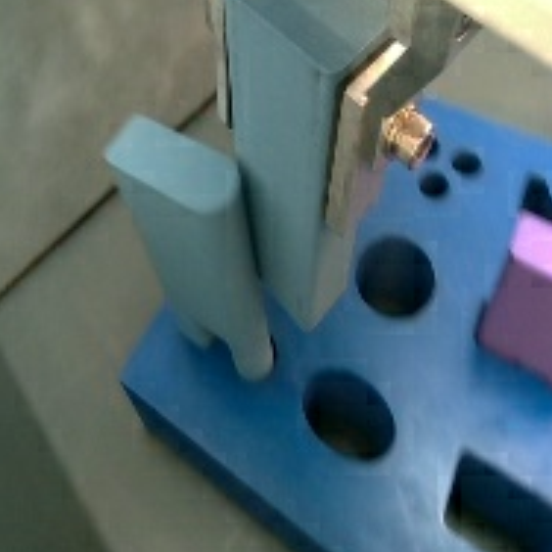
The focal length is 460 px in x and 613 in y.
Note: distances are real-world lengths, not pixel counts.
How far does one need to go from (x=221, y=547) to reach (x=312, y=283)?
0.13m

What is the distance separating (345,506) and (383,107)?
13.8cm

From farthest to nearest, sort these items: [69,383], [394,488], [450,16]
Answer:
[69,383] → [394,488] → [450,16]

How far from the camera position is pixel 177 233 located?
0.17 m

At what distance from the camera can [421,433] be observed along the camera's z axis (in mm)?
215

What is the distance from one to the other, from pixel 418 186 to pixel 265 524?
0.561ft

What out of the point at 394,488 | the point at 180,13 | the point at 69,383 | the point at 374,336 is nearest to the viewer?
the point at 394,488

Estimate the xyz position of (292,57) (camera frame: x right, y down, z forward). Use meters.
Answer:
(0.004, -0.043, 0.117)

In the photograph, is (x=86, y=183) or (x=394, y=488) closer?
(x=394, y=488)

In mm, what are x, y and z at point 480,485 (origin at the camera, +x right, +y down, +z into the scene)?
(97, 74, 223)

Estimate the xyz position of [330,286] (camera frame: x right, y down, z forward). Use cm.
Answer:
(2.2, 0.3, 18.8)

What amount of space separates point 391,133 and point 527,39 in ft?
0.18

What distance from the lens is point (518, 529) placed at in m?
0.23

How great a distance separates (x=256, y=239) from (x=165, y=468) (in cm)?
13.4

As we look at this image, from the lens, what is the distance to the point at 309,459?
0.21 meters

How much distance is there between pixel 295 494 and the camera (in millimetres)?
207

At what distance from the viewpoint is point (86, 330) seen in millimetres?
313

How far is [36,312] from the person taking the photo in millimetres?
322

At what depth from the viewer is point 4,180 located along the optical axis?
32.4cm

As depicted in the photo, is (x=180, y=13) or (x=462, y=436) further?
(x=180, y=13)

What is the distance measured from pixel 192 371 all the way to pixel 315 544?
0.282ft

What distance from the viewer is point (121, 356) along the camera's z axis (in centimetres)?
30.2

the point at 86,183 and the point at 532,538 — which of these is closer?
the point at 532,538
